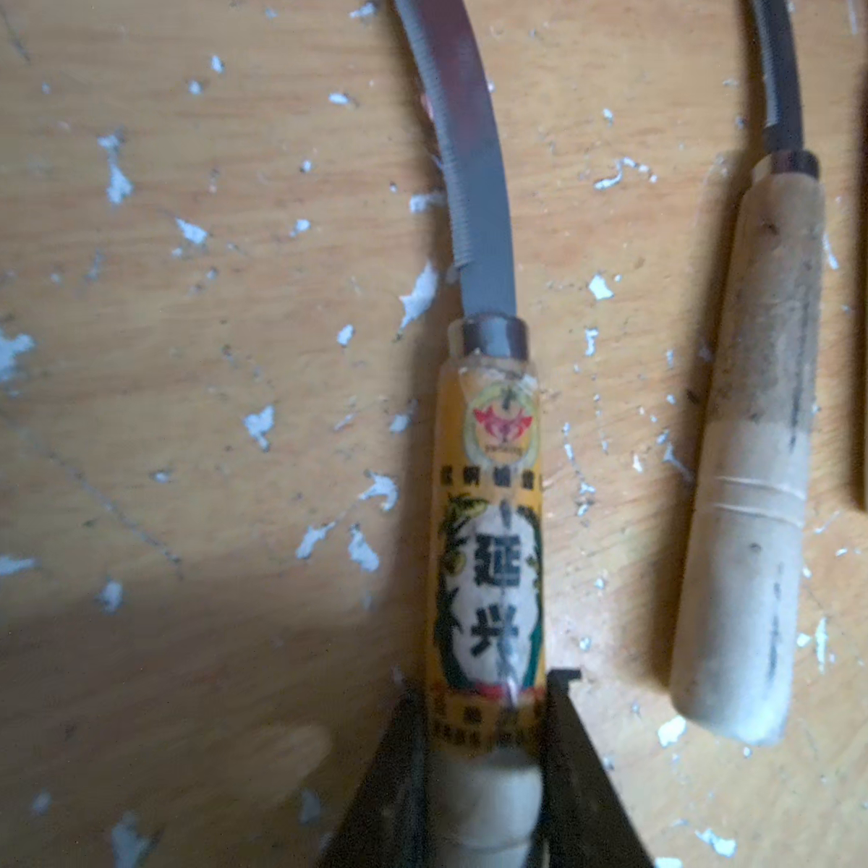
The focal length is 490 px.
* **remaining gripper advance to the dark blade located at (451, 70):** 5.4 centimetres
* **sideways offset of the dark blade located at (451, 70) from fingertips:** left 0.5 centimetres
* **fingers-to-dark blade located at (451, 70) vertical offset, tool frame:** up 10.6 centimetres
